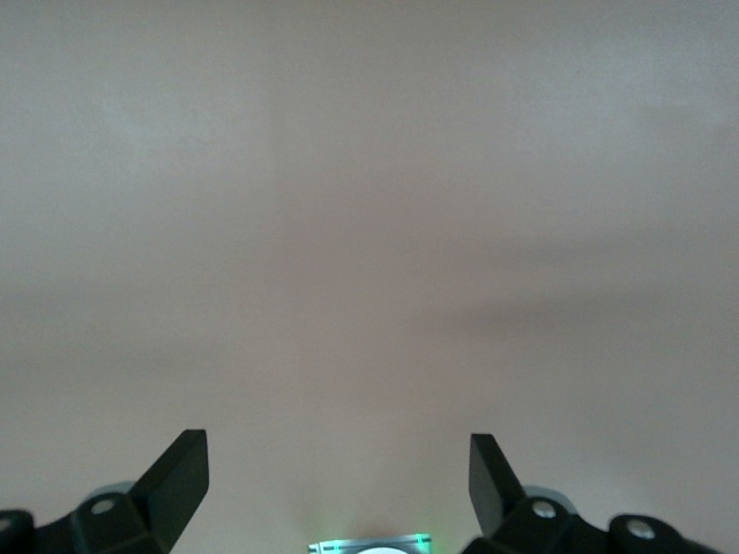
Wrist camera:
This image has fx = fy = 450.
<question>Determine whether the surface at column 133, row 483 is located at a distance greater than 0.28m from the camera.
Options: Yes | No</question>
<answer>Yes</answer>
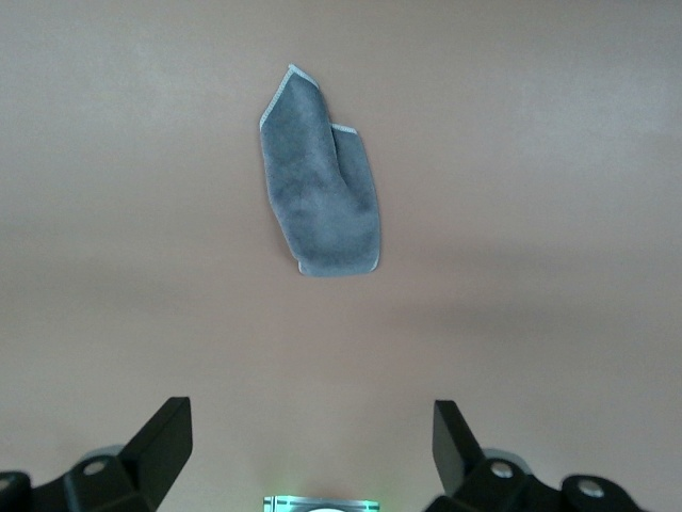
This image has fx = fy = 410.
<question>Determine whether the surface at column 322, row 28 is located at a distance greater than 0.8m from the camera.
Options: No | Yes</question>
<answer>No</answer>
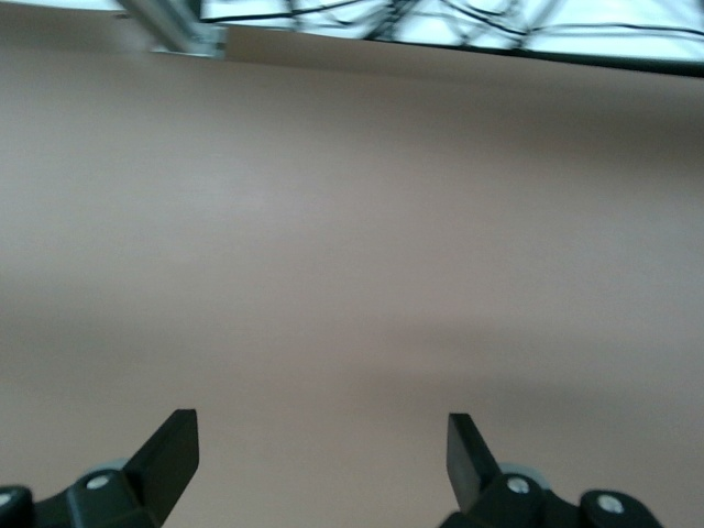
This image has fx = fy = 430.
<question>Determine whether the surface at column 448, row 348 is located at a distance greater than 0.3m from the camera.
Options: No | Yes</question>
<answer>Yes</answer>
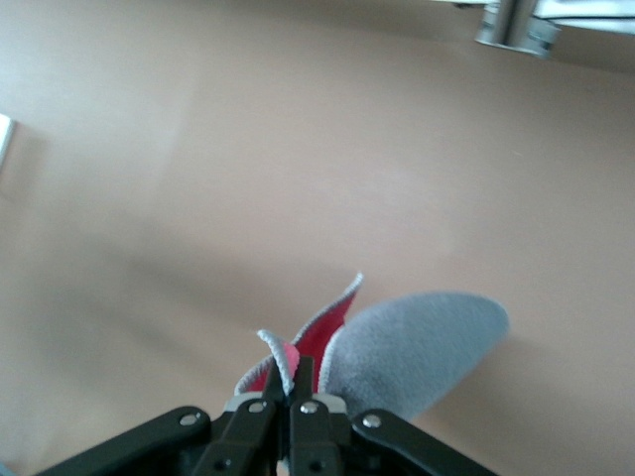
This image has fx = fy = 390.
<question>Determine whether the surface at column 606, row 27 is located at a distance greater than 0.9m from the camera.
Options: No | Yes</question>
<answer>No</answer>
